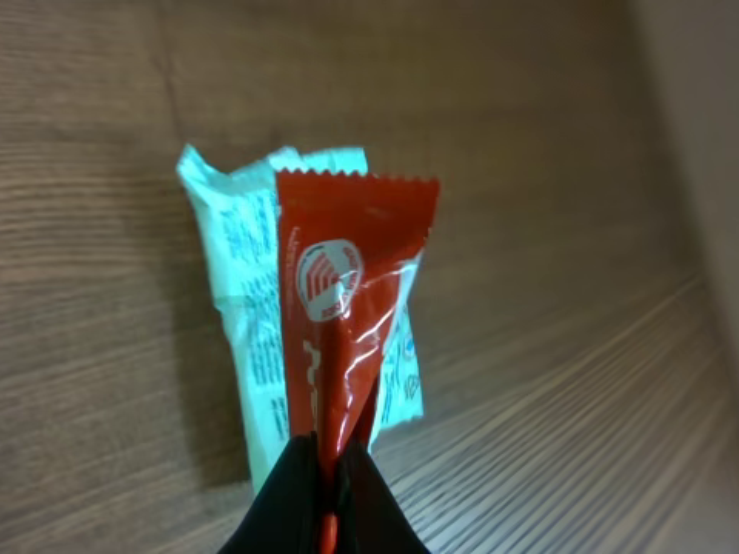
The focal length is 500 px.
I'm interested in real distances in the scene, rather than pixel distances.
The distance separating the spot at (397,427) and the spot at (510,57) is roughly 25.2 cm.
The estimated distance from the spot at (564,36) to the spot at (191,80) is 31.0 cm.
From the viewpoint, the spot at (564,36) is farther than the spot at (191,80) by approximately 19.5 cm.
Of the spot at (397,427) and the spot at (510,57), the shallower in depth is the spot at (397,427).
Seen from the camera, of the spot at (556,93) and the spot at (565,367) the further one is the spot at (556,93).
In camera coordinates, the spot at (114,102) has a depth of 17.4 cm.
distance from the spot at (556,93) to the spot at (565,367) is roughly 19.3 cm
